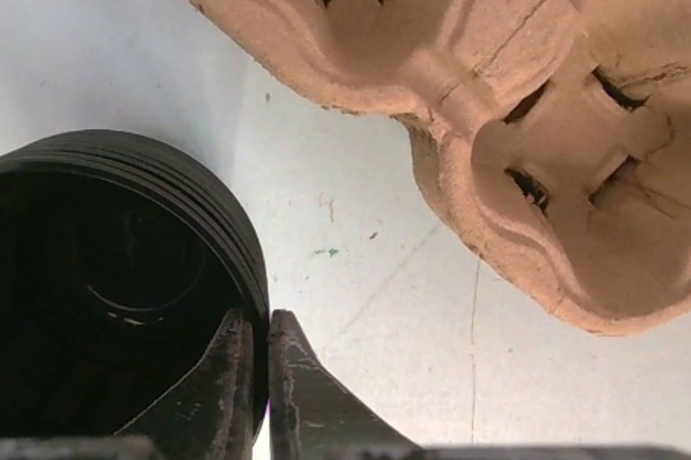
The lateral offset of the lidless black cup at (x=31, y=290) from the gripper fingertips is 7.4cm to the left.
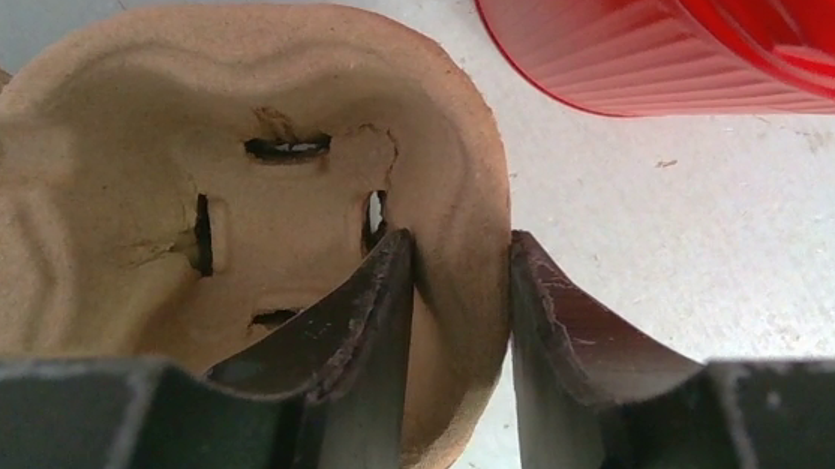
The lateral offset of the brown pulp cup carrier at (x=173, y=149) from the gripper fingertips is 7.4cm to the left.
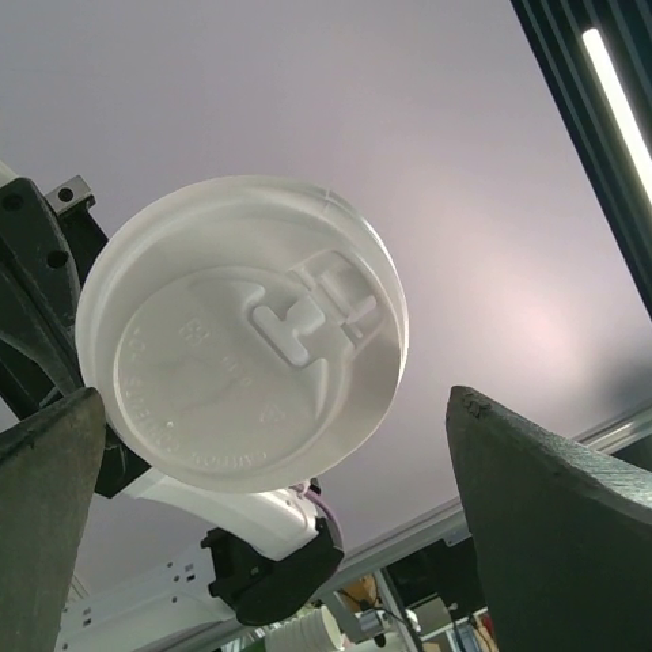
The lateral offset of the loose white lid at (x=238, y=340) from the gripper fingertips is 0.9cm to the left.
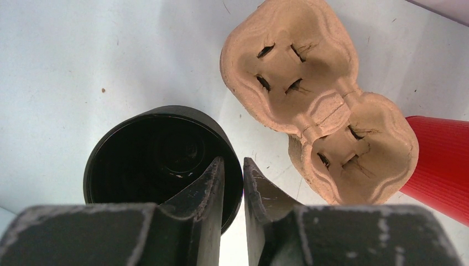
The lateral offset of the red holder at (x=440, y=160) from the gripper fingertips is 21.1cm to the right.
